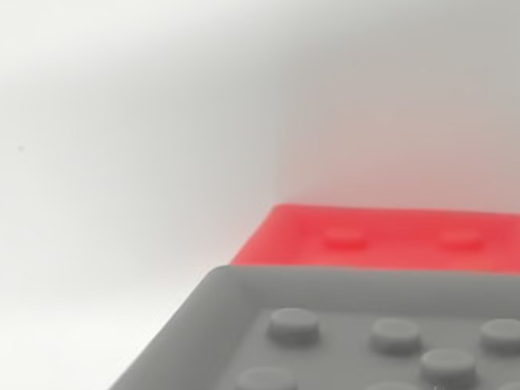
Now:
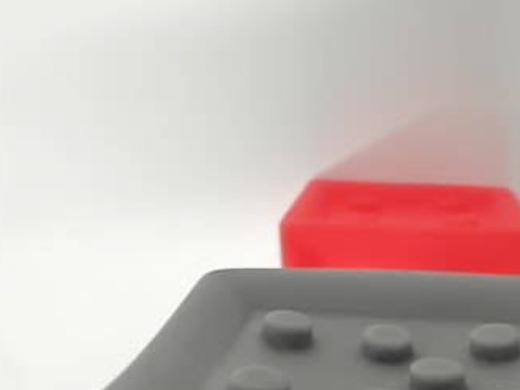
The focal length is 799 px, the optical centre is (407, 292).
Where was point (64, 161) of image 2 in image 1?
out of view
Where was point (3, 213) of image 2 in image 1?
out of view
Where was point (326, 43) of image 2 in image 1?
[293, 33]
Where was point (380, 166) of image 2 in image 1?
[364, 189]
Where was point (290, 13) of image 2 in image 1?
out of view
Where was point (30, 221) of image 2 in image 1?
out of view
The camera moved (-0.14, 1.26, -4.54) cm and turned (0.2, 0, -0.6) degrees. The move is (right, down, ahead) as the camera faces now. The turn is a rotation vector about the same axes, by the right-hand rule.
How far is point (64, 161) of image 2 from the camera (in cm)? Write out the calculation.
Match in image 1: out of view, so can't triangulate
Estimated depth ≈ 21.3 cm
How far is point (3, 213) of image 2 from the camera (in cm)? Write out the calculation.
Match in image 1: out of view, so can't triangulate
Estimated depth ≈ 21.8 cm
